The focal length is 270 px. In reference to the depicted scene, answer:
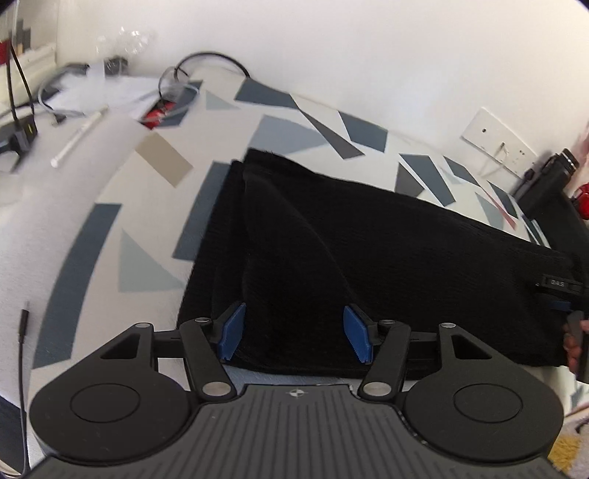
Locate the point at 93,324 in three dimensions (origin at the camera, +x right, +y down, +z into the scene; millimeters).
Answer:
(-134, 54, 139)

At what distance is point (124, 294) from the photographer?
0.540 ft

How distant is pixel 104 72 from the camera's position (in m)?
0.305

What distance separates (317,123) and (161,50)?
0.321 meters

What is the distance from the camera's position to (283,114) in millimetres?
393

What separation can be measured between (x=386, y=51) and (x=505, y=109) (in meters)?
0.331

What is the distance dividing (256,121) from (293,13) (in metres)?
0.215

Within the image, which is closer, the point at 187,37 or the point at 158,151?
the point at 158,151

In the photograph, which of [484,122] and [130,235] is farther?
[484,122]

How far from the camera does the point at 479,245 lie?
32.0 centimetres

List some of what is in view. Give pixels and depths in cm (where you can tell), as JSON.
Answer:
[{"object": "patterned table cover", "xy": [122, 258], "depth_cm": 17.7}, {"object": "charger", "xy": [22, 133]}, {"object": "black ribbed knit garment", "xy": [387, 251], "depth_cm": 26.1}, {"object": "white stick", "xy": [79, 134], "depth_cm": 20.2}, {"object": "thin cable", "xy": [23, 331]}]

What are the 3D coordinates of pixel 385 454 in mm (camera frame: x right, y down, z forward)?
(17, 40, 38)

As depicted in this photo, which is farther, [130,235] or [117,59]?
[117,59]

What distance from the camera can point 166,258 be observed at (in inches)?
7.90

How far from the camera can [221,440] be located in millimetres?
42

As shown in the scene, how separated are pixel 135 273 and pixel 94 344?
64 mm

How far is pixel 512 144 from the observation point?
505 mm

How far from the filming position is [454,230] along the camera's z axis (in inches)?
12.37
